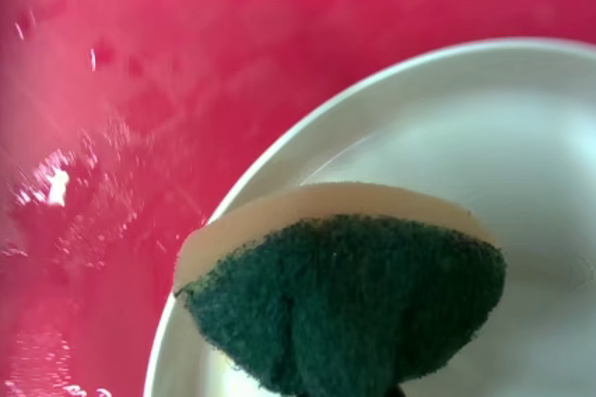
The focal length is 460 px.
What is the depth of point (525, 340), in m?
0.140
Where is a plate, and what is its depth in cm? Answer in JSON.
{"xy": [537, 129], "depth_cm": 13.0}
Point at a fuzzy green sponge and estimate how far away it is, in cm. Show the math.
Location: (344, 304)
Edges: (260, 382), (413, 222)
Span in the image = sqrt((413 - 260)^2 + (382 - 222)^2) = 221 px
Actual span: about 3.9 cm
Distance from the camera = focal length * actual span / span in the image = 460 * 3.9 / 221 = 8.1 cm
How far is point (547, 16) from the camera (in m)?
0.128
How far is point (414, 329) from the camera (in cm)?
8.2
